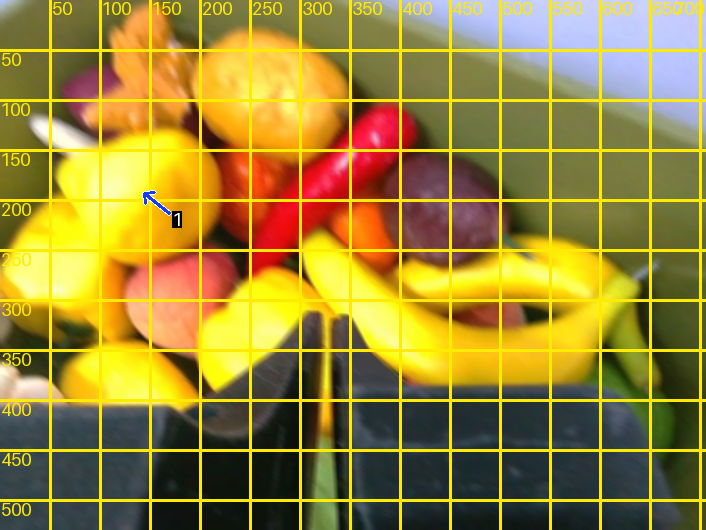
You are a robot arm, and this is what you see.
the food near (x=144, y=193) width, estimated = 7.3 cm
